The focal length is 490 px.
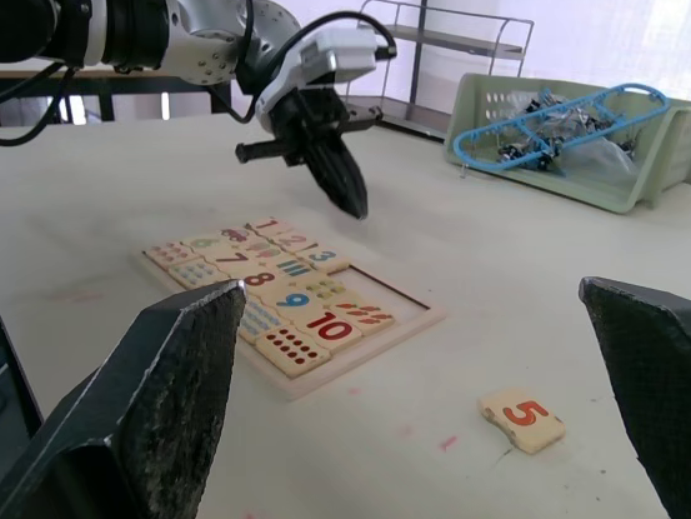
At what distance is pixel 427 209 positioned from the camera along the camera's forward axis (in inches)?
19.31

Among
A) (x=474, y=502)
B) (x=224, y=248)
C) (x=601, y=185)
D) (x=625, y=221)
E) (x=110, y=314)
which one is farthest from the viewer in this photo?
(x=601, y=185)

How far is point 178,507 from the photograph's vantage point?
70mm

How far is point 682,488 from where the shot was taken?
0.069 m

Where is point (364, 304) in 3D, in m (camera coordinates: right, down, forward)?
(0.012, 0.029, 0.315)

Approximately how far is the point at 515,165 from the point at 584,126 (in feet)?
0.447

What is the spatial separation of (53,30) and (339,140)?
20.4cm

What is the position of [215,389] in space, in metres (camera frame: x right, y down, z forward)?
(-0.023, 0.023, 0.086)

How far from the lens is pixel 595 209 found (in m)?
0.522

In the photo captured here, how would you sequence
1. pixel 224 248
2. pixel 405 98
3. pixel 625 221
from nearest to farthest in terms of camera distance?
pixel 224 248 → pixel 625 221 → pixel 405 98

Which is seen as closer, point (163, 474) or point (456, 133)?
point (163, 474)

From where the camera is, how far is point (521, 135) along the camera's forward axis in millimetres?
633

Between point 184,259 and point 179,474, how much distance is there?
304 mm

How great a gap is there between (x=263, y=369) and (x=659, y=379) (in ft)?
0.682

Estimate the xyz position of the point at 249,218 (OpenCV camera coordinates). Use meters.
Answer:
(-0.086, -0.037, 0.444)

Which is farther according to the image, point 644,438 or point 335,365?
point 335,365

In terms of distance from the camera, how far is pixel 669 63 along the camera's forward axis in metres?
0.729

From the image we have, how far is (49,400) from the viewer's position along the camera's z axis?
0.754 ft

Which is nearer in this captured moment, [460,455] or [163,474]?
[163,474]

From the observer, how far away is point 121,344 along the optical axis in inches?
2.75

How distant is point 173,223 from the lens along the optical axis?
1.397ft

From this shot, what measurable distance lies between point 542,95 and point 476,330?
20.95 inches

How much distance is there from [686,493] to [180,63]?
0.403 meters
